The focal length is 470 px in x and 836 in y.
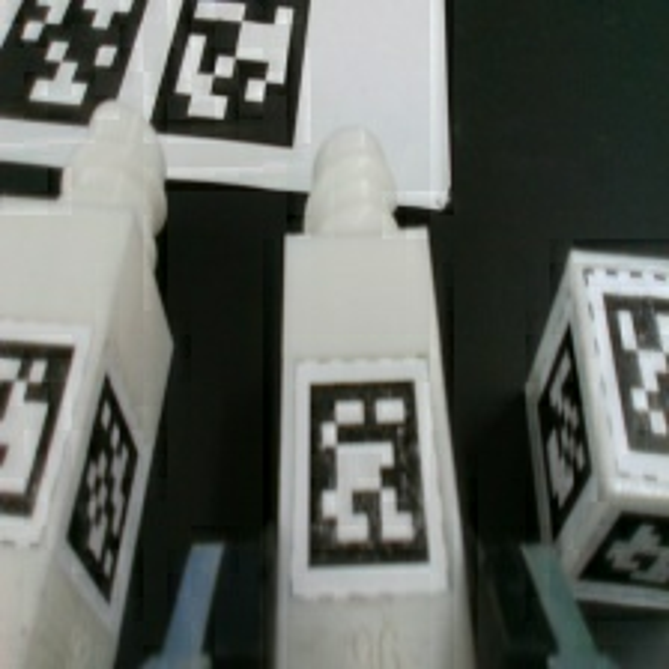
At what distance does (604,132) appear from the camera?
0.154 meters

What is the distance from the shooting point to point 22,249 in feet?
0.321

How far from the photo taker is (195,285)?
0.437ft

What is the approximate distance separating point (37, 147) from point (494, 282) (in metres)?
0.144

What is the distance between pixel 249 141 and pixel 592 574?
11.6 centimetres

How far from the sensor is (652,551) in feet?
0.295

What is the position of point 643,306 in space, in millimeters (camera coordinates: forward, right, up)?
(93, 60, 3)

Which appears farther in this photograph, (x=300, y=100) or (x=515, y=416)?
(x=300, y=100)

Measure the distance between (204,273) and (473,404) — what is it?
0.077 metres

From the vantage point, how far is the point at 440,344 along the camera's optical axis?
0.413 feet

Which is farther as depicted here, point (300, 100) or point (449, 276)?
point (300, 100)

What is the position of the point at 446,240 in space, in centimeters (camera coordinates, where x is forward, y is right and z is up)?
(13.8, 3.1, 1.5)

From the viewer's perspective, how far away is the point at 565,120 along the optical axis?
15.6cm

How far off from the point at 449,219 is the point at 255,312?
59 millimetres

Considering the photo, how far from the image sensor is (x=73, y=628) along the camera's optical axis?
0.084 m

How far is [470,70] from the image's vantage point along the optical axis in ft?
0.540

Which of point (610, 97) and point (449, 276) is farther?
point (610, 97)

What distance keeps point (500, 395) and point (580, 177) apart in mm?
56

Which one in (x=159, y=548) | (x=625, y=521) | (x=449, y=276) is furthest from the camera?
(x=449, y=276)

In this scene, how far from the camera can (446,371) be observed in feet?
0.403

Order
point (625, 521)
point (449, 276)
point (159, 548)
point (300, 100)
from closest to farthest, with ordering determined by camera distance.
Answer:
point (625, 521) < point (159, 548) < point (449, 276) < point (300, 100)

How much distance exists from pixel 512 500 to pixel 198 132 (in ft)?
0.371

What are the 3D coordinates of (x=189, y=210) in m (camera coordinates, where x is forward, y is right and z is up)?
(0.143, -0.045, 0.020)
